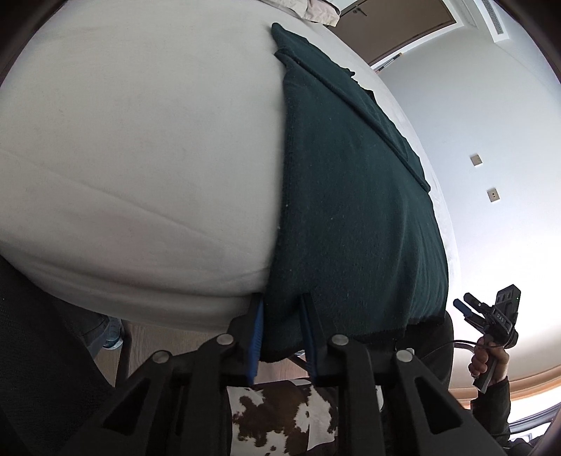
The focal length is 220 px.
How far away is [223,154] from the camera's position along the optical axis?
0.112 metres

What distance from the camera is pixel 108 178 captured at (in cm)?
7.1

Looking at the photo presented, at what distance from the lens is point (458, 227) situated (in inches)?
45.59

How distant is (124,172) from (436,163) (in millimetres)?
1961

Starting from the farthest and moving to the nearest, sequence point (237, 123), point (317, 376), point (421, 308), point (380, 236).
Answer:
point (421, 308) > point (380, 236) > point (237, 123) > point (317, 376)

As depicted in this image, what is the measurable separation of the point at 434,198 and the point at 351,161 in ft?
1.850

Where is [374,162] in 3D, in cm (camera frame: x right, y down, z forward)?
(11.2, -9.6, 22.8)

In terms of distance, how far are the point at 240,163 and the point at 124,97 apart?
8.7cm

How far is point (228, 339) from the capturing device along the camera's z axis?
7.4 centimetres

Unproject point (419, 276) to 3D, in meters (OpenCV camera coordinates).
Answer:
(0.181, 0.044, 0.235)

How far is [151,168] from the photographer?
85 mm

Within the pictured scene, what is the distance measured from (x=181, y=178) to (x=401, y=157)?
39.9 centimetres

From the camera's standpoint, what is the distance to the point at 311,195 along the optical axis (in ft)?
0.454

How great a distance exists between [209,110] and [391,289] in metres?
0.207

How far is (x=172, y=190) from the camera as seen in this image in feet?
0.294

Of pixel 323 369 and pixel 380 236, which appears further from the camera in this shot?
pixel 380 236

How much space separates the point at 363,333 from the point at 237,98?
20.2cm

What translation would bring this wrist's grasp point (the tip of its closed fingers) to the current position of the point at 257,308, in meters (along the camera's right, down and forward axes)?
(-0.011, -0.004, -0.034)

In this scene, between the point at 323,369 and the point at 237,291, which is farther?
the point at 237,291

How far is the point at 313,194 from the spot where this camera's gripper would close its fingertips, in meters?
0.071

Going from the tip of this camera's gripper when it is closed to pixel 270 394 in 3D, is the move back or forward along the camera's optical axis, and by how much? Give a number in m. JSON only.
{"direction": "forward", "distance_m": 0.031}

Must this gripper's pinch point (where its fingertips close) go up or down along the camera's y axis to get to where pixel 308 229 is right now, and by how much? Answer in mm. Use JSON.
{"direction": "up", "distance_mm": 43}

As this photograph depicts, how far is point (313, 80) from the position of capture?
0.652 feet

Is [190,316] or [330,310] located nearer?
[190,316]

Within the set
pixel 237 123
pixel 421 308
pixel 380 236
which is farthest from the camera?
pixel 421 308

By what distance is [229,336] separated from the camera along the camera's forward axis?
7.5 cm

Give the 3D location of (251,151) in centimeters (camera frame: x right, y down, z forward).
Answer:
(-1.8, -5.6, 12.4)
